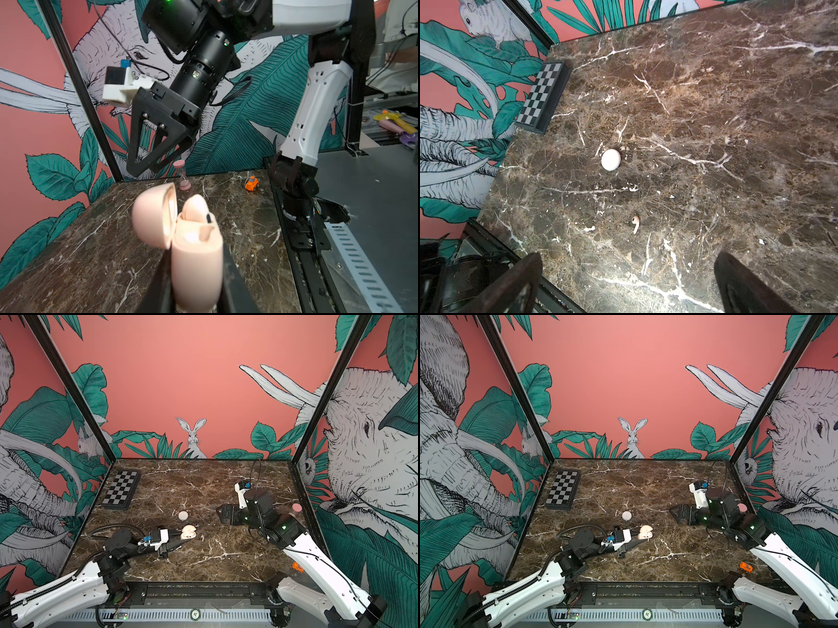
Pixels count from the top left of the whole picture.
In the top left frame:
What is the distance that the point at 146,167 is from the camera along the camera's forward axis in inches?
7.61

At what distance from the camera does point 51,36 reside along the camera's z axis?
2.106ft

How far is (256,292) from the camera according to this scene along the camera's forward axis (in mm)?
331

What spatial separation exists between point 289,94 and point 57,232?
95.3cm

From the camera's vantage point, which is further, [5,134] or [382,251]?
[5,134]

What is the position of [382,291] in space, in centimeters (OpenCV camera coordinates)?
(27.0, 19.7, 30.5)

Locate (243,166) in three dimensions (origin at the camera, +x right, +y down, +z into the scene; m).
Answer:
(0.145, 0.038, 0.778)

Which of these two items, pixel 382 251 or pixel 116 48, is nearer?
pixel 382 251

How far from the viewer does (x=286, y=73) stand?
2.009 feet

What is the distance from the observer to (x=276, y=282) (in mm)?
340

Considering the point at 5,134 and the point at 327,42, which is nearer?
the point at 327,42

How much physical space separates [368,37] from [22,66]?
37.77 inches

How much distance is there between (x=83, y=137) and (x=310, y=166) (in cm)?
86.0

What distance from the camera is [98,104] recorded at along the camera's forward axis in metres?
0.769

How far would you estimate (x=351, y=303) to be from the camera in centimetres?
29.8

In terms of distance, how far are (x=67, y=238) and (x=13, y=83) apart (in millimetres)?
509

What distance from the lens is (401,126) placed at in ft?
2.241
